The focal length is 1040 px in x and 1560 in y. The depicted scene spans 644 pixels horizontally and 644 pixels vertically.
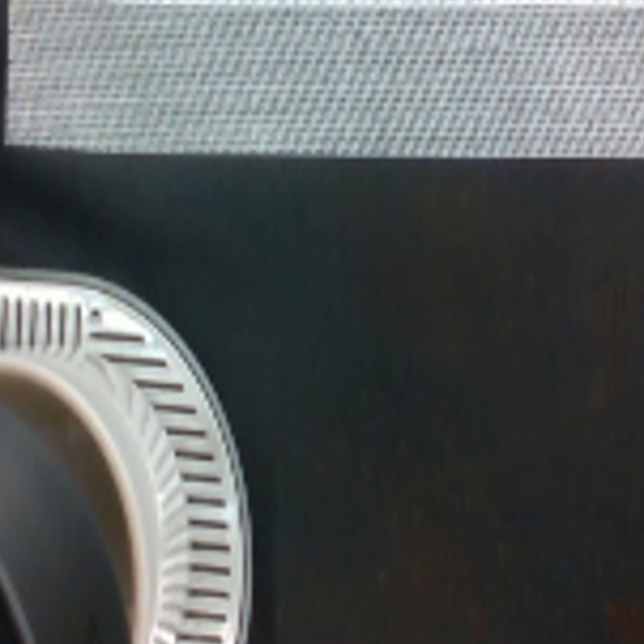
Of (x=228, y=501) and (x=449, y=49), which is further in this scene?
(x=449, y=49)

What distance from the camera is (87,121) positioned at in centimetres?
42.5

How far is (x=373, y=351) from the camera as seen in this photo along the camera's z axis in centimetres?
42.7

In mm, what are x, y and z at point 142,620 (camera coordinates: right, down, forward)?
(-54, 60, 316)

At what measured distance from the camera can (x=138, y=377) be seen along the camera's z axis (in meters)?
0.40

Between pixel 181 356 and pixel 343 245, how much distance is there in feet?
0.24

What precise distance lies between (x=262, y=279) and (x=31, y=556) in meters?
0.25

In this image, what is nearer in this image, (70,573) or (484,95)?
(70,573)

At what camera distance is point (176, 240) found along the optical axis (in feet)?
1.40

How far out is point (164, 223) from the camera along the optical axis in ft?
1.40

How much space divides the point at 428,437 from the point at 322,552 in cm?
5.3

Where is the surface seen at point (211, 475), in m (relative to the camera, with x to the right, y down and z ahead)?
(-0.043, 0.039, 0.400)

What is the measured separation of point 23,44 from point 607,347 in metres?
0.25

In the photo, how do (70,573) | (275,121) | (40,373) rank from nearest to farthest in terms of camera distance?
(70,573) → (40,373) → (275,121)

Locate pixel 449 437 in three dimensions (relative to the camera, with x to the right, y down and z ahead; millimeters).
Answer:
(52, 31, 428)

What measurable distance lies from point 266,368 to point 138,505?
0.379 feet

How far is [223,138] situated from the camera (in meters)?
0.43

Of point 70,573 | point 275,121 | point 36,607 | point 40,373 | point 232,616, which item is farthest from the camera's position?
point 275,121

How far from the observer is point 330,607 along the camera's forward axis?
0.42 meters

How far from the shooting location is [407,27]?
17.01 inches

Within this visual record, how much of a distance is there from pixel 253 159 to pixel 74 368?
107 mm

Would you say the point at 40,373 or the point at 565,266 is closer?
the point at 40,373

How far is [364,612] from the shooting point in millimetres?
425
